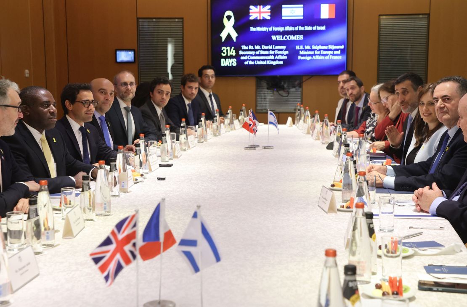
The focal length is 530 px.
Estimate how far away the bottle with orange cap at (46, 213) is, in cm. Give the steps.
Opposite edges: (41, 180), (49, 247)
True size ~ 25.8 cm
Size in the image = sqrt((49 - 41)**2 + (247 - 180)**2) = 67 px
Depth = focal length * true size / size in the image = 530 * 25.8 / 67 = 204.1 cm
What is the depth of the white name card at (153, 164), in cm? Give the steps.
Opposite edges: (152, 154), (154, 171)
True size ~ 11.9 cm
Size in the image = sqrt((154 - 152)**2 + (171 - 154)**2) = 17 px
Depth = focal length * true size / size in the image = 530 * 11.9 / 17 = 371.0 cm
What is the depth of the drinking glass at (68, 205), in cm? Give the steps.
Opposite edges: (64, 187), (64, 218)
True size ~ 14.1 cm
Size in the image = 218 - 187 = 31 px
Depth = focal length * true size / size in the image = 530 * 14.1 / 31 = 241.1 cm
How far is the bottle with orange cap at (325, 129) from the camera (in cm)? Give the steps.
Opposite edges: (325, 114), (325, 144)
True size ~ 29.5 cm
Size in the image = 144 - 114 = 30 px
Depth = focal length * true size / size in the image = 530 * 29.5 / 30 = 521.2 cm
